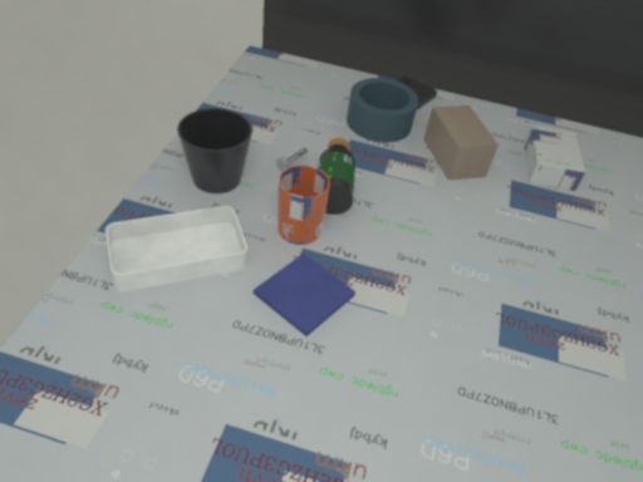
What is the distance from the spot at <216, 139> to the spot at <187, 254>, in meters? 0.179 meters
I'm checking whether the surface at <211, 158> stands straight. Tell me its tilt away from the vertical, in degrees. 10°
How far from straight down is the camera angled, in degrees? 45°
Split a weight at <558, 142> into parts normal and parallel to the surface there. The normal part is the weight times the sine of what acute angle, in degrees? 90°
